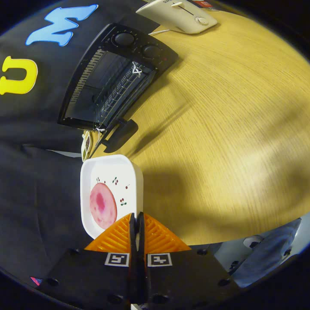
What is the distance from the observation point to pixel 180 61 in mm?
163

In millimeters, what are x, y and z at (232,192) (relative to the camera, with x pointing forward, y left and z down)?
(117, -77, 42)

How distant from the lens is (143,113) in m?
0.221

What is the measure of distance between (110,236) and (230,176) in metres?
0.124

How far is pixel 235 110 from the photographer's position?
0.117 m

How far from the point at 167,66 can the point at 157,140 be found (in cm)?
14.3

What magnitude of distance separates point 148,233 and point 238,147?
120mm

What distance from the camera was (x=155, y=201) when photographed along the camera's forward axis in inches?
7.57

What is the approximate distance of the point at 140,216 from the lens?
0.120 m

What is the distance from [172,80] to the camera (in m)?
0.177

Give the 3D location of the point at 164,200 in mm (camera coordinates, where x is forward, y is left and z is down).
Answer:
(179, -14, 71)

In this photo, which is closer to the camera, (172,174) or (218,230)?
(218,230)

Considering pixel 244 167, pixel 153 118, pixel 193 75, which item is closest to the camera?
pixel 244 167

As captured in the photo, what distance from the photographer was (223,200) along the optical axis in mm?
122

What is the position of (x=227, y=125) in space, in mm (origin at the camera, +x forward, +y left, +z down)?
(124, -74, -34)

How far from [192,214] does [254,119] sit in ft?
0.451

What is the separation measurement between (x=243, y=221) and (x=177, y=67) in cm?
24.4

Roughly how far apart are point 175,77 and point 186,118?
8.1 cm

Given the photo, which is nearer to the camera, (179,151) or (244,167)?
(244,167)

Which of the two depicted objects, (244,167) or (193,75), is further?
(193,75)

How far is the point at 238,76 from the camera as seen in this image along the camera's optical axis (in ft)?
0.354

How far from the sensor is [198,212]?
0.463ft

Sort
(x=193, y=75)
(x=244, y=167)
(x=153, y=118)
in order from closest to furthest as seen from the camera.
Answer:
(x=244, y=167)
(x=193, y=75)
(x=153, y=118)
